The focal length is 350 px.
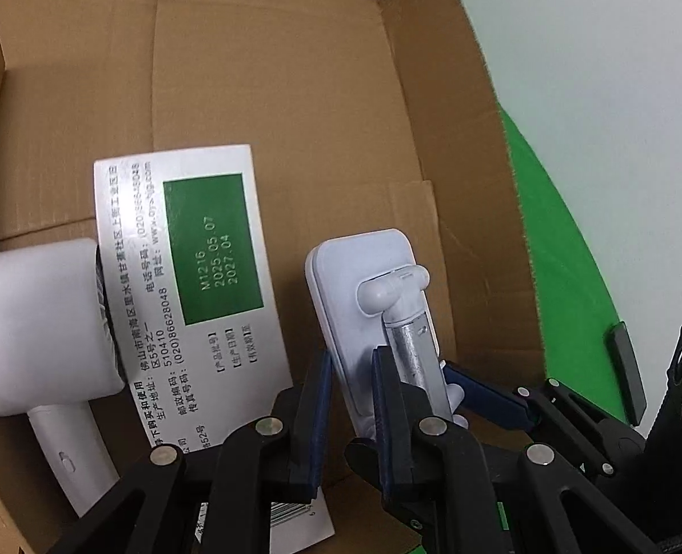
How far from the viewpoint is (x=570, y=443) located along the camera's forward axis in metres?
0.15

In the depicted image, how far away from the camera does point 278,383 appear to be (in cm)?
13.6

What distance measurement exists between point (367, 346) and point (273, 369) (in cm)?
3.9

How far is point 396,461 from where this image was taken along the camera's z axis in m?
0.07

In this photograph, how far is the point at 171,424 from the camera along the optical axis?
0.364ft

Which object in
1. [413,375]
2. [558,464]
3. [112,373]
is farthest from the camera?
[413,375]

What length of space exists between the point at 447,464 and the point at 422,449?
0.01 m

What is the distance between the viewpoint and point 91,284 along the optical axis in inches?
3.78

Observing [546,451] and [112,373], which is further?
[112,373]

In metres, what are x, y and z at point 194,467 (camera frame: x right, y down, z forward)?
(-0.036, 0.047, 0.071)

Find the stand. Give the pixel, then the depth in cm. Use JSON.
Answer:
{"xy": [366, 293], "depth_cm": 13.1}

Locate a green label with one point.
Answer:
(195, 287)

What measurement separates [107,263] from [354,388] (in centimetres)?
10.2

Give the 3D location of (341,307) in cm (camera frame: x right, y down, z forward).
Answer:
(0.0, 1.1, 13.0)

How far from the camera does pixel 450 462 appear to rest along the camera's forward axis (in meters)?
0.07

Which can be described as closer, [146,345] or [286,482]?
[286,482]

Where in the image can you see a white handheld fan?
(29,327)

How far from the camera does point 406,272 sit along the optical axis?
138mm

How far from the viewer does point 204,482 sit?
6.8cm
